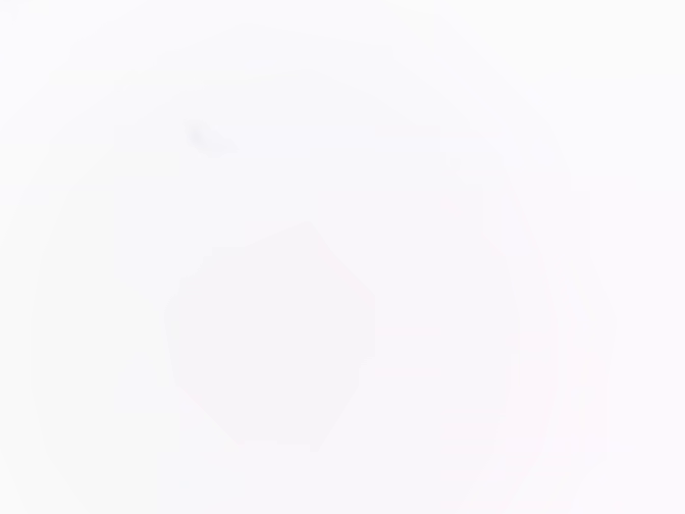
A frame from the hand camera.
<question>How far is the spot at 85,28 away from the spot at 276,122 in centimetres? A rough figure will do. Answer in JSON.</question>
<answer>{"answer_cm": 3}</answer>
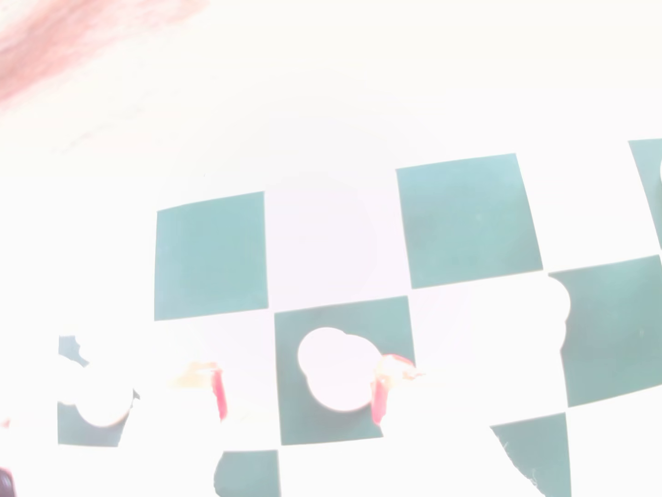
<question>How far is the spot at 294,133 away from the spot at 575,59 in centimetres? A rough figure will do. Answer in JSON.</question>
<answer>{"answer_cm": 10}</answer>
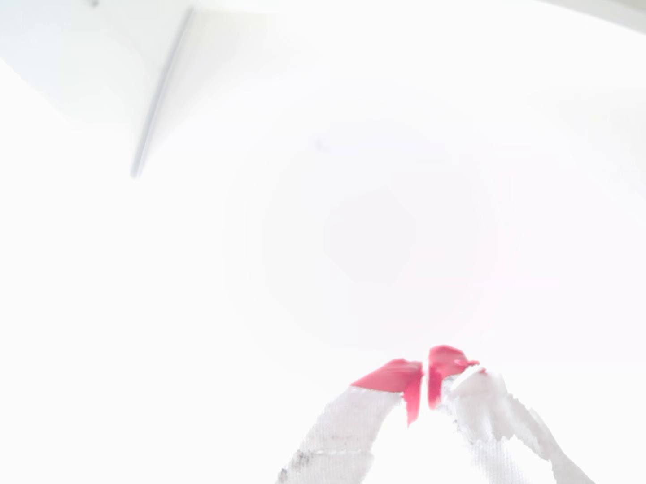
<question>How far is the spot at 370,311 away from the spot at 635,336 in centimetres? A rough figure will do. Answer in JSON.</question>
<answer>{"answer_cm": 10}</answer>
